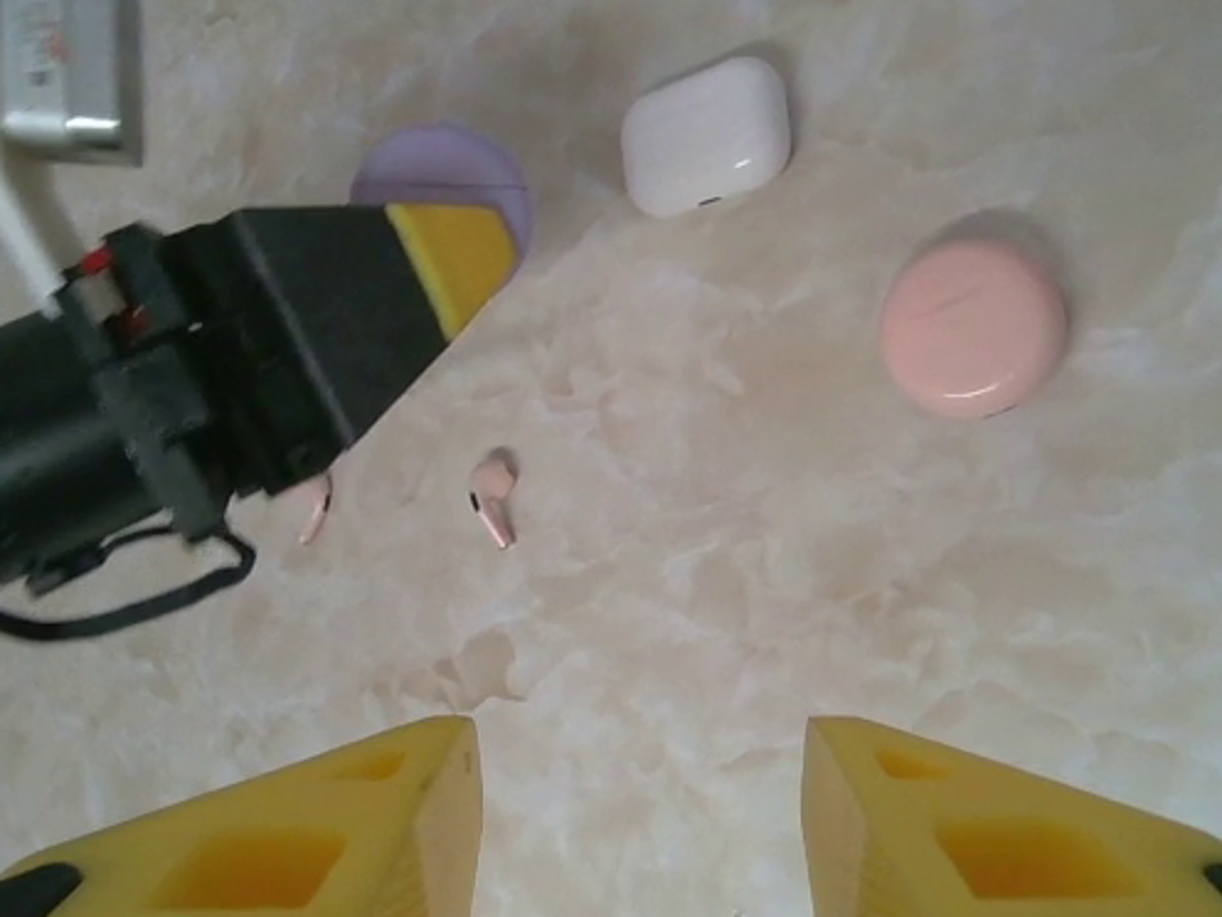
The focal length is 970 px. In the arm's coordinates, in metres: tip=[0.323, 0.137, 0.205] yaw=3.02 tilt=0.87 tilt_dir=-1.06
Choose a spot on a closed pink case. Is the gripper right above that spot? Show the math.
Closed pink case: pixel (974, 324)
Where the gripper would land: (1067, 662)
Gap right in the image: about -0.011 m
Gap up in the image: about 0.087 m
Image right, in the arm's axes = (cos(yaw), sin(yaw)) = (cos(3.02), sin(3.02)) = (-0.993, 0.121)
Image up, in the arm's axes = (-sin(yaw), cos(yaw)) = (-0.121, -0.993)
Move = gap right * image right + gap up * image up = -0.011 * (-0.993, 0.121) + 0.087 * (-0.121, -0.993) = (0.000, -0.088) m
Goal = tip + move = (0.323, 0.137) + (0.000, -0.088) = (0.323, 0.049) m
Length of the move = sqrt(0.000^2 + (-0.088)^2) = 0.088 m
Lined up (within 0.02 m)? 0.088 >= 0.02, so no
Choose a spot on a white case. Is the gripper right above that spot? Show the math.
White case: pixel (708, 131)
Where the gripper would land: (1067, 662)
Gap right in the image: about -0.089 m
Gap up in the image: about 0.164 m
Image right, in the arm's axes = (cos(yaw), sin(yaw)) = (cos(3.02), sin(3.02)) = (-0.993, 0.121)
Image up, in the arm's axes = (-sin(yaw), cos(yaw)) = (-0.121, -0.993)
Move = gap right * image right + gap up * image up = -0.089 * (-0.993, 0.121) + 0.164 * (-0.121, -0.993) = (0.069, -0.174) m
Goal = tip + move = (0.323, 0.137) + (0.069, -0.174) = (0.392, -0.037) m
Length of the move = sqrt(0.069^2 + (-0.174)^2) = 0.187 m
Lined up (within 0.02 m)? 0.187 >= 0.02, so no
